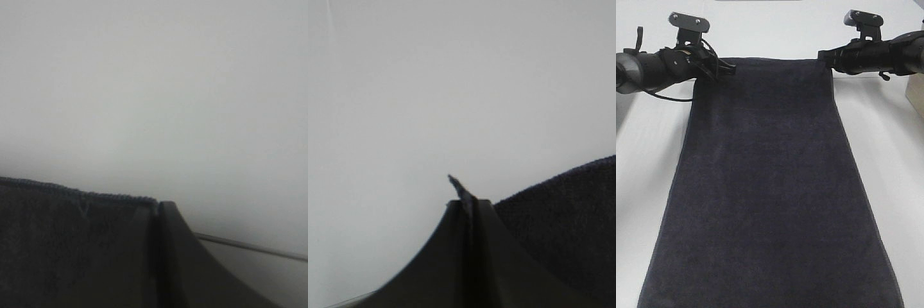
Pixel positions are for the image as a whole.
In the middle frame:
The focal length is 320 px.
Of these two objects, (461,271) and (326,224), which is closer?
(461,271)

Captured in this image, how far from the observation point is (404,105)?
0.32 meters

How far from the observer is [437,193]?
232mm

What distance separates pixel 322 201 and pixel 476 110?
0.496 feet

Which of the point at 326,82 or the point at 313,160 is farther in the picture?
the point at 326,82

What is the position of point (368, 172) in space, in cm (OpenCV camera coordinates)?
(-7.5, 1.4, 25.5)

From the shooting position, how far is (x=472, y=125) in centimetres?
28.3

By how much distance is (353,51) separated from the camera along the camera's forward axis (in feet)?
1.36

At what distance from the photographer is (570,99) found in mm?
293

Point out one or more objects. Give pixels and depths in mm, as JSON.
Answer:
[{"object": "towel", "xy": [597, 219], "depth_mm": 206}]

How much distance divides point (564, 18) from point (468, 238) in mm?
394

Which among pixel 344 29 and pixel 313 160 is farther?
pixel 344 29

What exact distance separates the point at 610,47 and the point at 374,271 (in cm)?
33.0

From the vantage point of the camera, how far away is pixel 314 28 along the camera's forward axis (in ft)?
1.59

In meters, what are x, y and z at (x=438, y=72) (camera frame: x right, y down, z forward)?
(-0.027, -0.093, 0.356)

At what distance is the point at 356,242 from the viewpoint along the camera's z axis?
212 mm

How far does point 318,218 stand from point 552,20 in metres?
0.37

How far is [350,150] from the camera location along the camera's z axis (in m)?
0.28
